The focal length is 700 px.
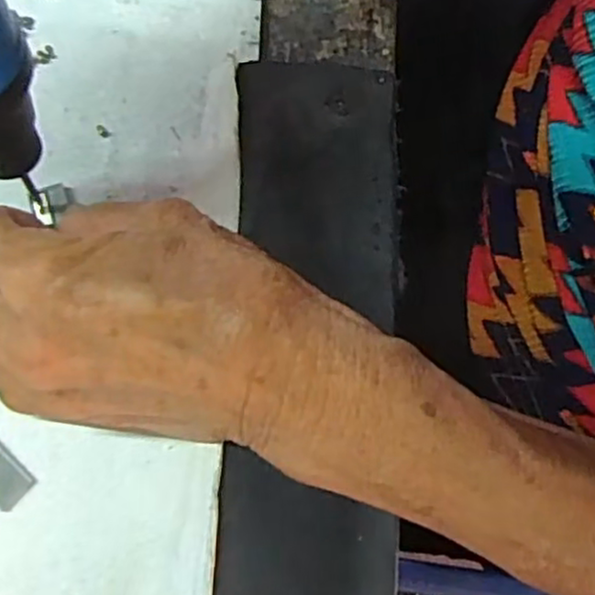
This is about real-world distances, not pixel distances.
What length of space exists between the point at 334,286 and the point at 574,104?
0.136 m

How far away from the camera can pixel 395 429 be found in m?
0.179

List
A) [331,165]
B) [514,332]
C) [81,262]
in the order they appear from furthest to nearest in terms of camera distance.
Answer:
[514,332], [331,165], [81,262]

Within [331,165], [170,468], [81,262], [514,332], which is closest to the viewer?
[81,262]

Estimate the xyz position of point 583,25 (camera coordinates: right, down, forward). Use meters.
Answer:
(0.107, -0.102, 0.260)

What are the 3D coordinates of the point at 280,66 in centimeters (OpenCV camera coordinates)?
(-0.6, -8.3, 24.7)

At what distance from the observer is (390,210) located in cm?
23.6

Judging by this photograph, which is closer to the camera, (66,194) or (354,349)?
(354,349)

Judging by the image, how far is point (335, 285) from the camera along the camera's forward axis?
0.751 ft

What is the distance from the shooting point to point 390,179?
0.784ft

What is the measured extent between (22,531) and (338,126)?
16.7 centimetres

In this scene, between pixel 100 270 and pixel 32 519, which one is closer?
pixel 100 270

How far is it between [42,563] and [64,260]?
10.4 cm

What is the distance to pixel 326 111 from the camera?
244 mm

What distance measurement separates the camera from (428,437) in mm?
180

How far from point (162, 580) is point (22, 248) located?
4.21 inches

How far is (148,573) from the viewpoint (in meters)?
0.213

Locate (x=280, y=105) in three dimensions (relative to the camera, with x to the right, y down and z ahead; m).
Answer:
(-0.006, -0.068, 0.243)

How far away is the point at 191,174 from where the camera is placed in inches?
9.67

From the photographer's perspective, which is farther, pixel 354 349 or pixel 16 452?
pixel 16 452

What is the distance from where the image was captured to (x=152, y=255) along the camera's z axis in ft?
0.578
